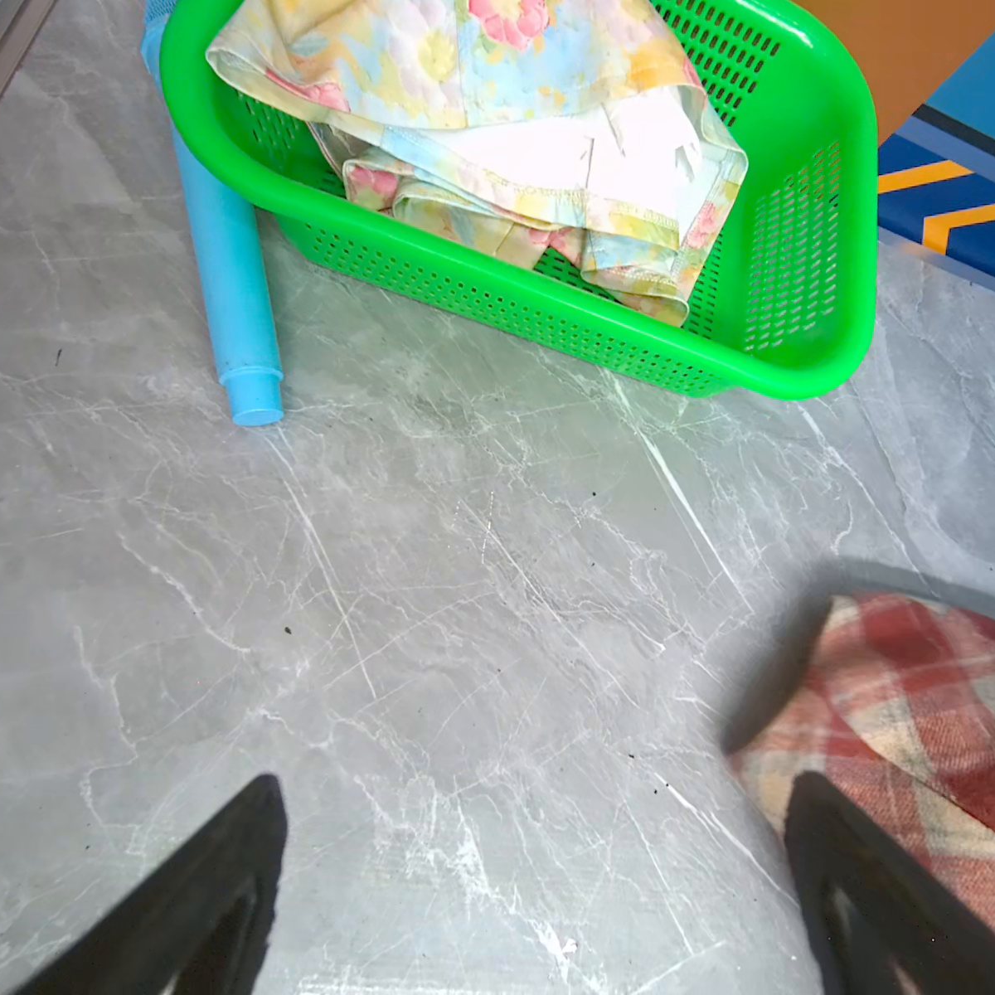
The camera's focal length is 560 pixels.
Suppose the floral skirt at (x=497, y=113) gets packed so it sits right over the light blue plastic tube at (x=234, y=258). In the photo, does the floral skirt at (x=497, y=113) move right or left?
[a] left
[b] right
a
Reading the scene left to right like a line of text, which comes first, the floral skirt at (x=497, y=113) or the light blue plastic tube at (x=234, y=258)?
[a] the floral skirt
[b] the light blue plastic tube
b
